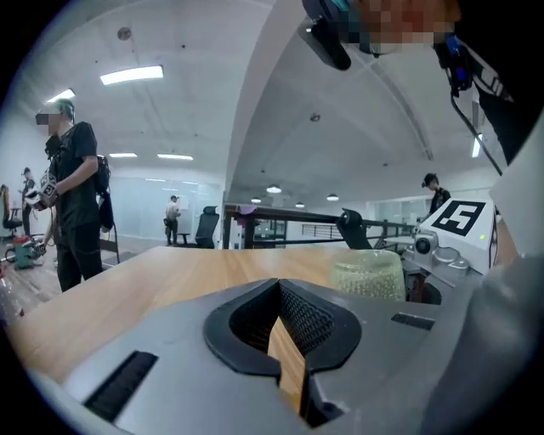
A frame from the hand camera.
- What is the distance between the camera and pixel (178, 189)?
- 428.0 cm
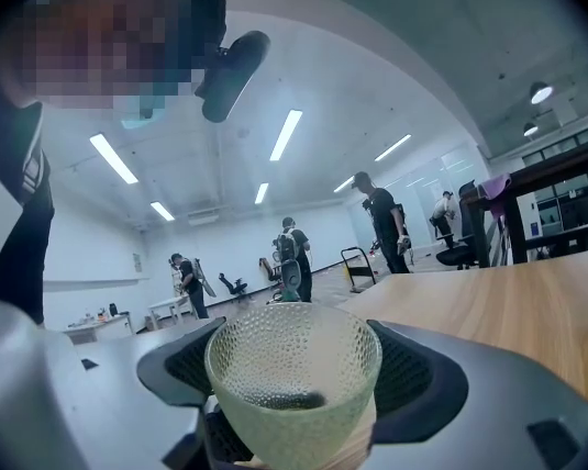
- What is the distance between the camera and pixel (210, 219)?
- 519.4 cm
